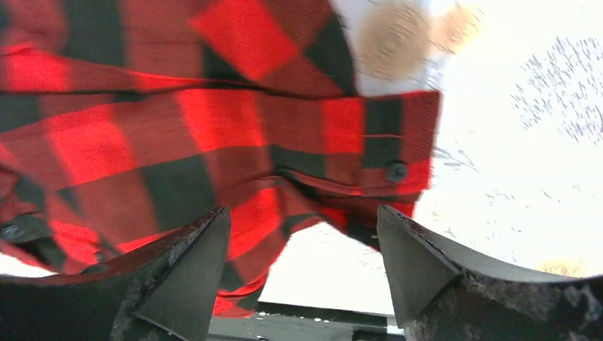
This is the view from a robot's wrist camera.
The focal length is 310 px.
Prompt: Is pixel (x=469, y=136) farther from the camera than the buttoned cuff at (x=384, y=153)? True or false?
Response: true

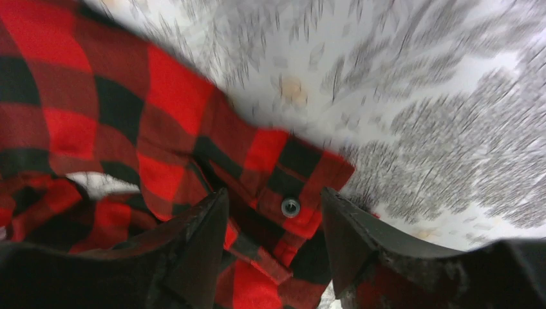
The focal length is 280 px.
Prompt: Is pixel (x=233, y=31) farther from the camera than the sleeve cuff at (x=290, y=174)? True or false?
Response: false

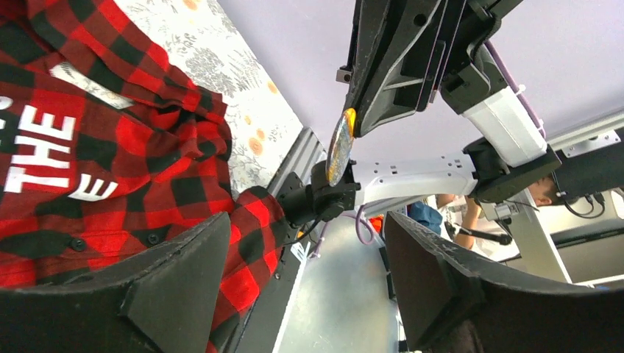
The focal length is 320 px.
Prompt: Is pixel (x=94, y=97) farther from the camera than the brooch at (x=340, y=147)? True or false?
Response: true

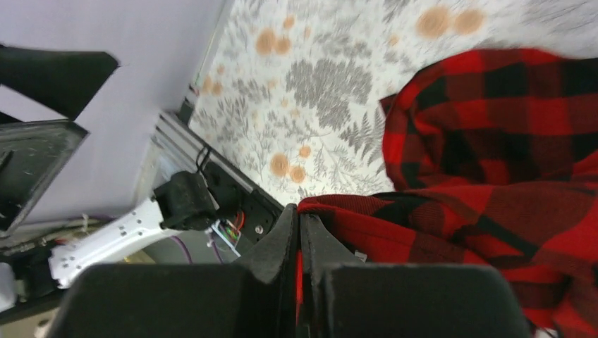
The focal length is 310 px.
Prompt: Is the red-and-black shirt at (x=493, y=141) farther from the camera than the table at (x=331, y=91)? True or false?
Response: false

